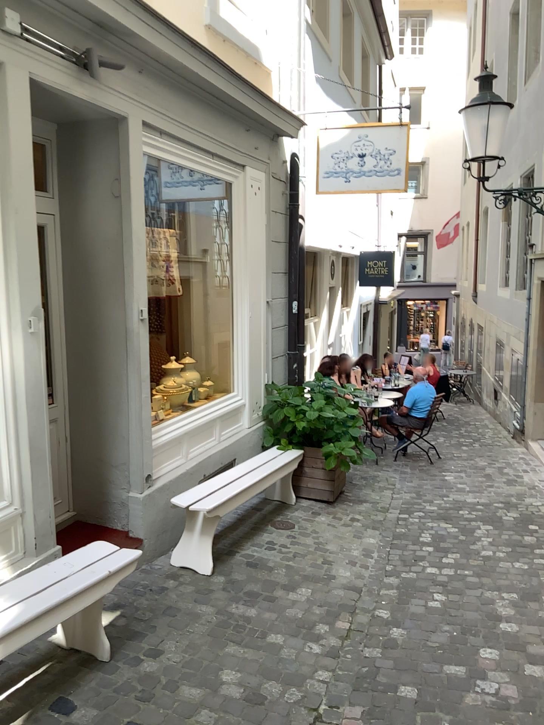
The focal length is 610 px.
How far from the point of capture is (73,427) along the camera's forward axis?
3947mm

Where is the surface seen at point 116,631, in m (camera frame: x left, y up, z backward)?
(0.78, -1.34, -2.99)

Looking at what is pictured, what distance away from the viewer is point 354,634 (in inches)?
124

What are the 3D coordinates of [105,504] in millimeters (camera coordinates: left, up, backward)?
(1086, -928, -3910)

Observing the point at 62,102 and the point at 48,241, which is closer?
the point at 62,102

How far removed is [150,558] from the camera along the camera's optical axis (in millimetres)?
3836

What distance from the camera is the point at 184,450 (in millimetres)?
4371

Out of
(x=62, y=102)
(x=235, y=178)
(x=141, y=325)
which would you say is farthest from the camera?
(x=235, y=178)

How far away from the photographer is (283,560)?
160 inches

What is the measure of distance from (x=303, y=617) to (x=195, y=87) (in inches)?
138

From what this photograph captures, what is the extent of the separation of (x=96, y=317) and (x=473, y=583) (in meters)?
2.89

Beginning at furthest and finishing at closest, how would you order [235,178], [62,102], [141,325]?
[235,178], [141,325], [62,102]

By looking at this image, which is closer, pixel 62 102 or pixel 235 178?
pixel 62 102

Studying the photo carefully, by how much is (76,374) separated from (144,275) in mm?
974

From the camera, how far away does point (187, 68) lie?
3.73m

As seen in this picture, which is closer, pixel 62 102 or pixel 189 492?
pixel 62 102

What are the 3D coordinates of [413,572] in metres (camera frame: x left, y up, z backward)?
(-0.92, -1.39, -3.99)

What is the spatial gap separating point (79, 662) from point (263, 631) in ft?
3.01

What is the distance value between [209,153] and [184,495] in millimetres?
2481

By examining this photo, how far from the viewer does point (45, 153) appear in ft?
12.0

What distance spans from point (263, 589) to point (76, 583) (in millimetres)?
1411

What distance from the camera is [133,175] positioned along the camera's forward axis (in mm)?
3566

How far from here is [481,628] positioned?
3.22 meters
